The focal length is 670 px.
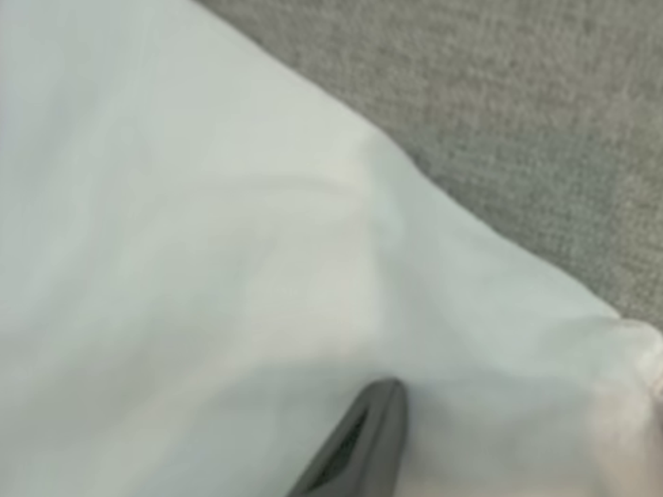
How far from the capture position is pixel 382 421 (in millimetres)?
88

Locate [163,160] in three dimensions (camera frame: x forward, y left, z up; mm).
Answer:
(99, 21, 11)

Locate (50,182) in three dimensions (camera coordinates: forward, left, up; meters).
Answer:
(0.104, 0.036, 0.008)

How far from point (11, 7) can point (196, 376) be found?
5.4 cm

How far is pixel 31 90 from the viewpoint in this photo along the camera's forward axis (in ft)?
0.341

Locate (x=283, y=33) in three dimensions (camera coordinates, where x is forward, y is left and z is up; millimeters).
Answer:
(96, 6, 28)

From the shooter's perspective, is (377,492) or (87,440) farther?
(87,440)

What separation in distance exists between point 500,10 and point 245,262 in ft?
0.156

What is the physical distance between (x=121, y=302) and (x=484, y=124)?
5.6cm

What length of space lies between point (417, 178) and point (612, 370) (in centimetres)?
3.6

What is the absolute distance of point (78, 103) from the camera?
10.2cm

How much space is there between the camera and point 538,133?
3.44 inches

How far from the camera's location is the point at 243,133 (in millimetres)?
96

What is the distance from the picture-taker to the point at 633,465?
0.083 m

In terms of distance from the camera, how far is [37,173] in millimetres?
104

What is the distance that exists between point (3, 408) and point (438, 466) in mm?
63

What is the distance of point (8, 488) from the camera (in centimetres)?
10.9

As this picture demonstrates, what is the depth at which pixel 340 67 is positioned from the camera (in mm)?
94
